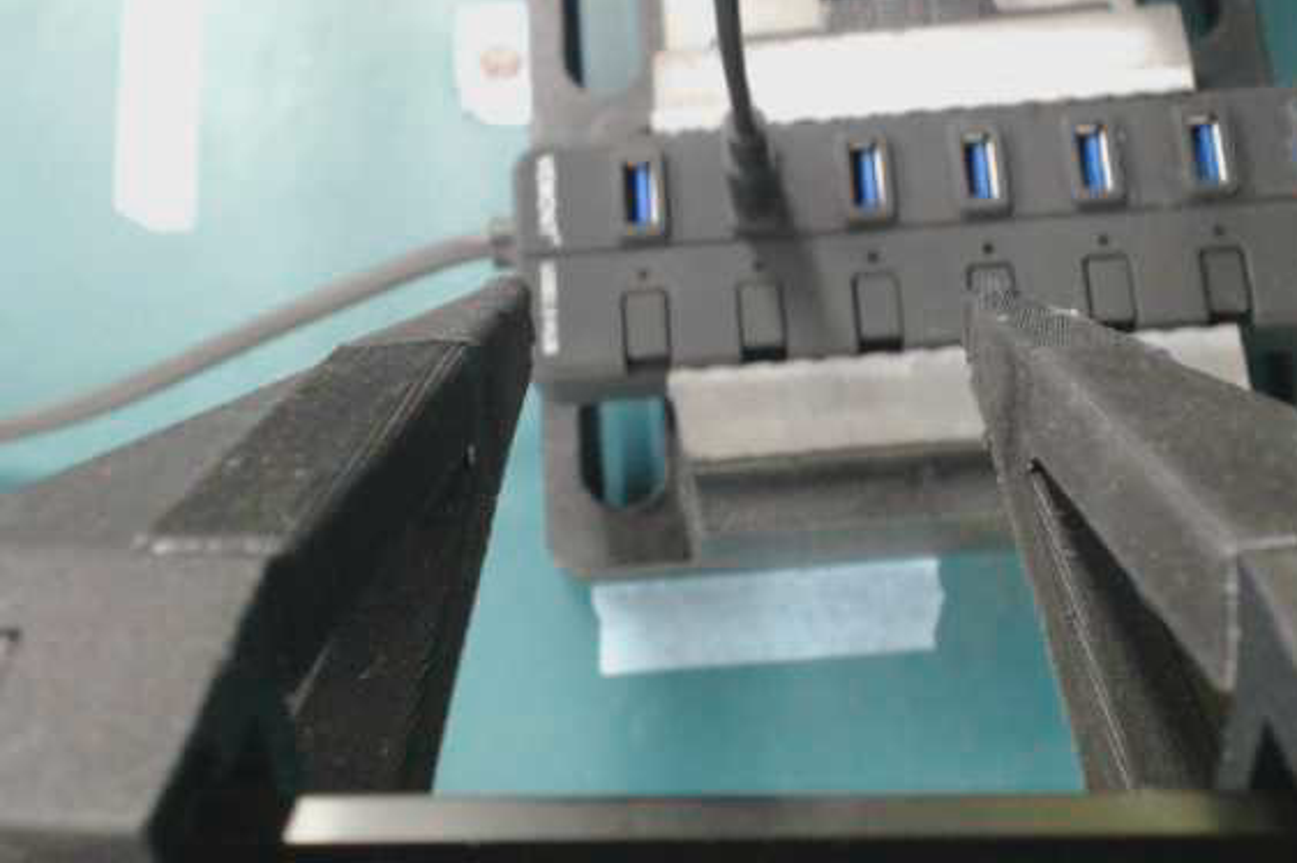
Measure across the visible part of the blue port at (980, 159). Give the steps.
True size ~ 1.2 cm
Opposite edges: (980, 137), (980, 199)
Apparent size = 199 - 137 = 62 px
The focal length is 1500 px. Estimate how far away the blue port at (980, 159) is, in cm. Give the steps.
Distance from the camera = focal length * true size / apparent size = 1500 * 1.2 / 62 = 29.0 cm
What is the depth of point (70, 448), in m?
0.324
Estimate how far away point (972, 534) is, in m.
0.282
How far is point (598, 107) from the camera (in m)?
0.329
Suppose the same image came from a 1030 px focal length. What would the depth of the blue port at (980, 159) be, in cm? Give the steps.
Distance from the camera = focal length * true size / apparent size = 1030 * 1.2 / 62 = 19.9 cm
